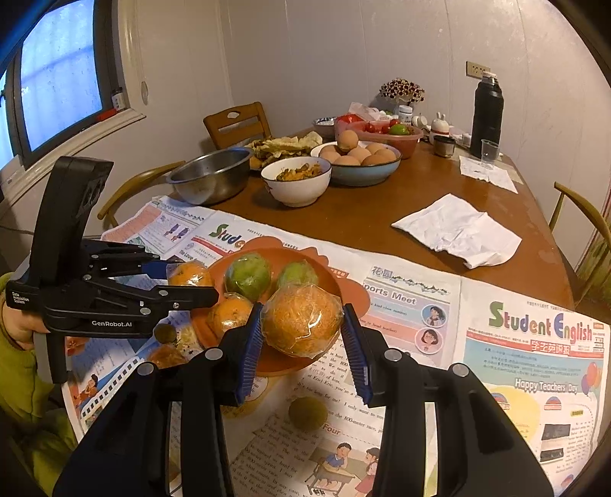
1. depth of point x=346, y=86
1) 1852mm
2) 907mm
2
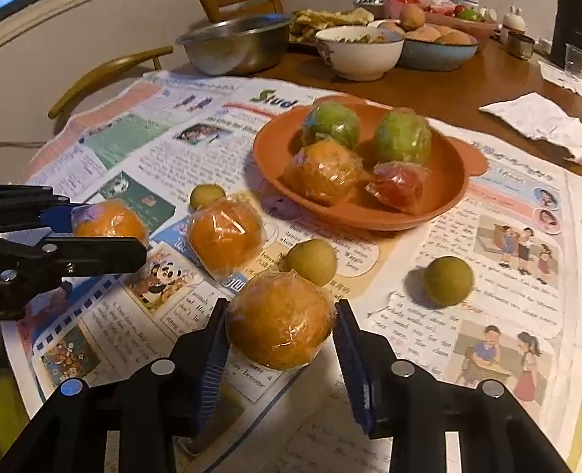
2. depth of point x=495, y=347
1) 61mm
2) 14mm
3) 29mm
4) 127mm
4
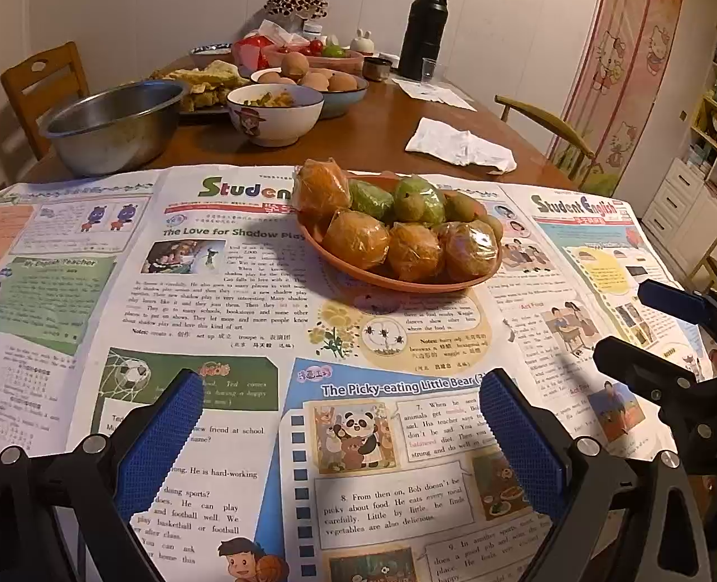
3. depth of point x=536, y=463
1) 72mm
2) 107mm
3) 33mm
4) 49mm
1
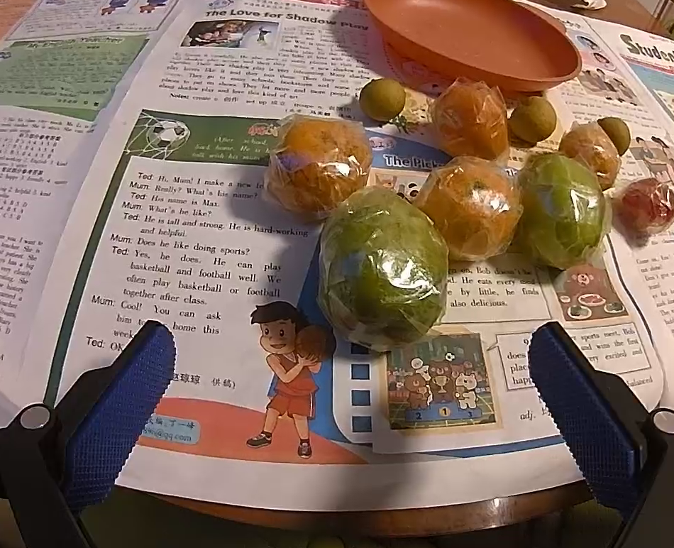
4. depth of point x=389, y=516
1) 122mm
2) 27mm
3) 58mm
1
